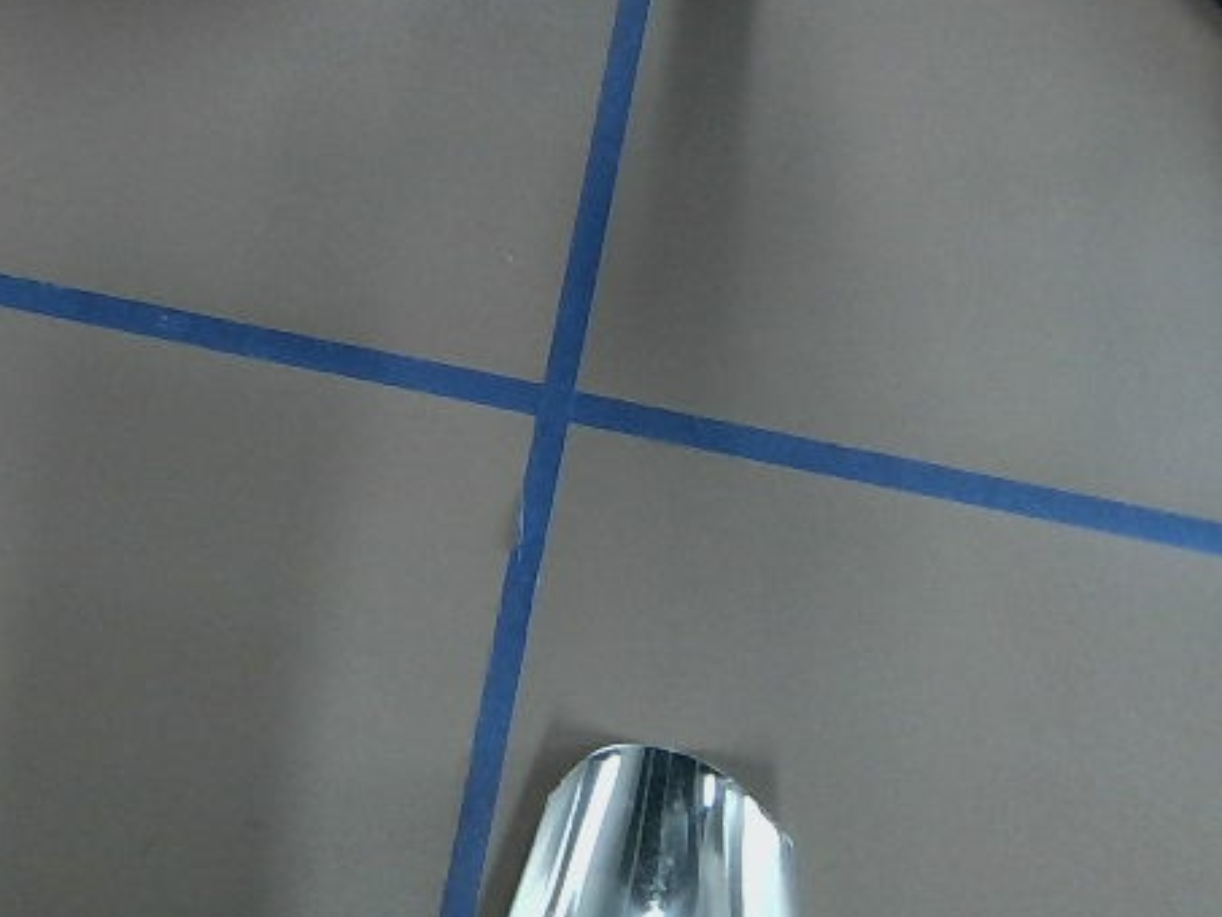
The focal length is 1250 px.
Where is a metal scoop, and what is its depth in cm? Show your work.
Pixel: (654, 842)
Edge pixels: (532, 838), (789, 838)
Apparent size = 789 − 532 = 257 px
Real size ≈ 7.5 cm
Distance = focal length × real size ÷ apparent size = 1250 × 7.5 ÷ 257 = 36.5 cm
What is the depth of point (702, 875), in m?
0.354
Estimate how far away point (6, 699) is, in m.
0.367
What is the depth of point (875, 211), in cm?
39.4
